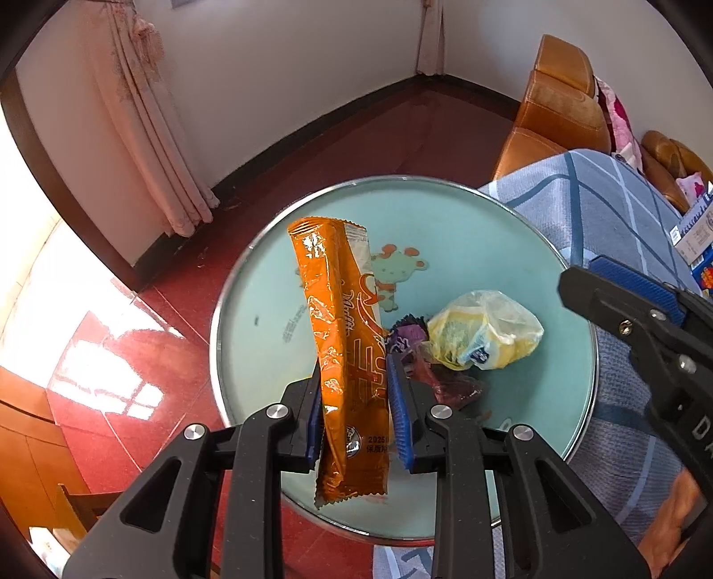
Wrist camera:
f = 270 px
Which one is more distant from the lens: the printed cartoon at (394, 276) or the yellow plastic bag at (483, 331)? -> printed cartoon
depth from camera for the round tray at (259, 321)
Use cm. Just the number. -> 17.2
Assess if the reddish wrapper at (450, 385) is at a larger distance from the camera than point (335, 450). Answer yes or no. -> Yes.
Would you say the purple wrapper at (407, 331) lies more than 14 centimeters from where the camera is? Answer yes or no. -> Yes.
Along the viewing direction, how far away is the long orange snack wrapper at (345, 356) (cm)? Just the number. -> 10.2
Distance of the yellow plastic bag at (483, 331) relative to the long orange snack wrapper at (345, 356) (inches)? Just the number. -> 4.4
